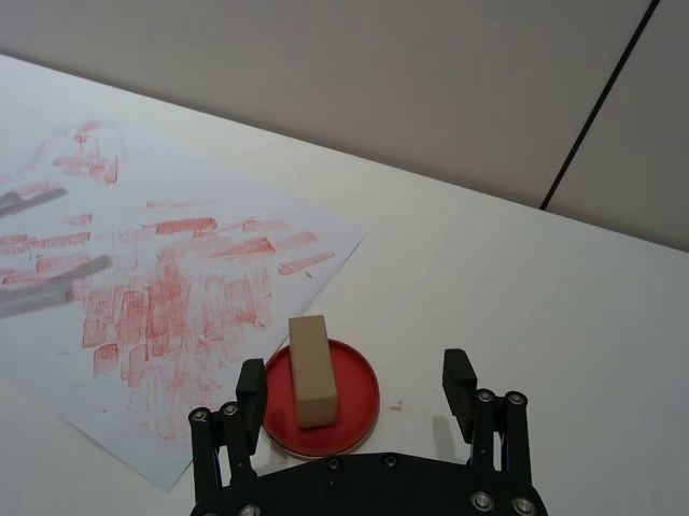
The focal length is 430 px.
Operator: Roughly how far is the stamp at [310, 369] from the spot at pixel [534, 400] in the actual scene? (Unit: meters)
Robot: 0.136 m.
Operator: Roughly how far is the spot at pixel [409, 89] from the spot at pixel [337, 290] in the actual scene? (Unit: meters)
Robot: 0.172 m.
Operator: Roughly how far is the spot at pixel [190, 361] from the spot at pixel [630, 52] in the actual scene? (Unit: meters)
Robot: 0.328 m.
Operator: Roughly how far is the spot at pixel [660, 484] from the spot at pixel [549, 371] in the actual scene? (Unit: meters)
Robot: 0.073 m.
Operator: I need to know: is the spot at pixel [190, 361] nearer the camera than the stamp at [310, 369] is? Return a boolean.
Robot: False
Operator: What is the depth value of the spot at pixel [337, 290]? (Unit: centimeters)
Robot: 28.9 cm.
